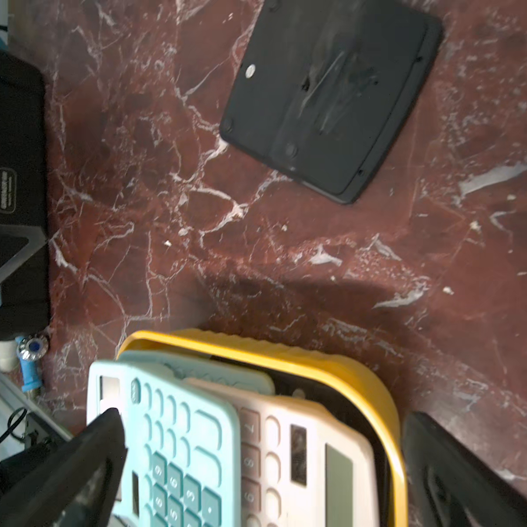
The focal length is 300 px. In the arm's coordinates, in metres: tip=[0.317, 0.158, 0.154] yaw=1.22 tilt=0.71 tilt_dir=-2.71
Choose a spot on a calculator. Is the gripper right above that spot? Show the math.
Calculator: pixel (308, 460)
Going straight down, the gripper lands at: (364, 337)
Offset right in the image ≈ -0.017 m
Offset up in the image ≈ -0.057 m
Image right, in the arm's axes = (cos(yaw), sin(yaw)) = (cos(1.22), sin(1.22)) = (0.344, 0.939)
Image up, in the arm's axes = (-sin(yaw), cos(yaw)) = (-0.939, 0.344)
Move = offset right × image right + offset up × image up = -0.017 × (0.344, 0.939) + (-0.057) × (-0.939, 0.344) = (0.048, -0.036) m
New position = tip + move = (0.317, 0.158) + (0.048, -0.036) = (0.365, 0.122) m
Distance to move = √(0.048² + (-0.036)²) = 0.060 m
Lined up (within 0.02 m)? 0.060 ≥ 0.02, so no
